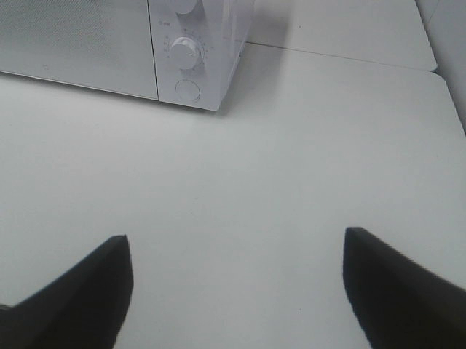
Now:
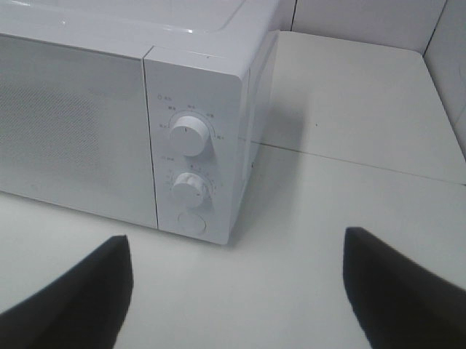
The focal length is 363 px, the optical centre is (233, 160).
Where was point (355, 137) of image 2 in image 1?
[335, 36]
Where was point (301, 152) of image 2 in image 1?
[284, 48]
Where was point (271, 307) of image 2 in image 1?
[256, 154]
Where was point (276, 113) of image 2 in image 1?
[262, 17]
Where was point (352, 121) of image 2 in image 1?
[333, 23]
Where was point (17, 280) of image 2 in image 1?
[41, 138]
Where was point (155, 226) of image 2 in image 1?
[156, 98]
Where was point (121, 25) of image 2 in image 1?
out of view
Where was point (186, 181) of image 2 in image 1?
[181, 42]
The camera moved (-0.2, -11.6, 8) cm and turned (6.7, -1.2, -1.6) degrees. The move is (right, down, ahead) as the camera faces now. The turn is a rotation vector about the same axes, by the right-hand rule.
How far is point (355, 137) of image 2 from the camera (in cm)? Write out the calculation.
Match in image 1: (335, 36)
Lens distortion: small
Corrected for the turn = (335, 36) rotated by (-6.7, 1.2, 1.6) degrees = (343, 84)
Disparity in y = 84 − 137 = -53 px
Pixels from centre = 84 − 160 = -76 px
Depth = (focal length × move down − pixels from centre × move ahead) ÷ disparity = (363 × (-11.6) − (-76) × 8) ÷ (-53) = (-4210.8 − (-608)) ÷ (-53) = -3602.8 ÷ (-53) = 68.0 cm
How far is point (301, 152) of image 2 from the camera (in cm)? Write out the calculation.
Match in image 1: (284, 48)
Lens distortion: small
Corrected for the turn = (284, 48) rotated by (-6.7, 1.2, 1.6) degrees = (293, 94)
Disparity in y = 94 − 152 = -58 px
Pixels from centre = 94 − 160 = -66 px
Depth = (focal length × move down − pixels from centre × move ahead) ÷ disparity = (363 × (-11.6) − (-66) × 8) ÷ (-58) = (-4210.8 − (-528)) ÷ (-58) = -3682.8 ÷ (-58) = 63.5 cm
